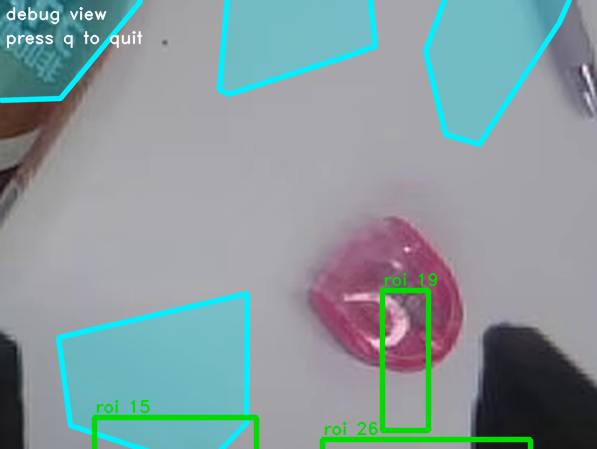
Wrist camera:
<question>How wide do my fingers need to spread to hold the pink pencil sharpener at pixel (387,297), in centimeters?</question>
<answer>3.8 cm.</answer>
